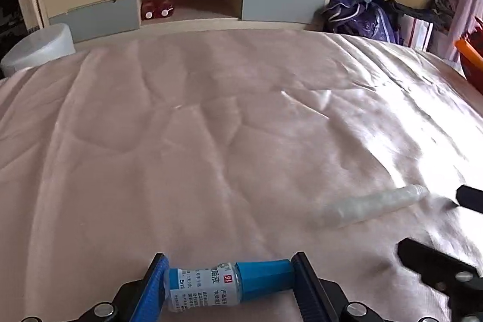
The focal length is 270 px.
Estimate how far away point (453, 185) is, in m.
0.168
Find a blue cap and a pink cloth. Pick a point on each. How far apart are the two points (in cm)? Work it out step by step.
Blue cap: at (263, 279), depth ≈ 10.6 cm
Pink cloth: at (200, 148), depth ≈ 17.0 cm
Offset across the image ≈ 7.2 cm
Depth offset = 17.0 - 10.6 = 6.4 cm
Total distance = √(offset across the image² + depth offset²) = √(7.2² + 6.4²) = 9.6 cm
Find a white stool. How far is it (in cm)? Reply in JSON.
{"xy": [49, 43], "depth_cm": 68.1}
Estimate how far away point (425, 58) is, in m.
0.339
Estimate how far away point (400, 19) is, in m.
1.090
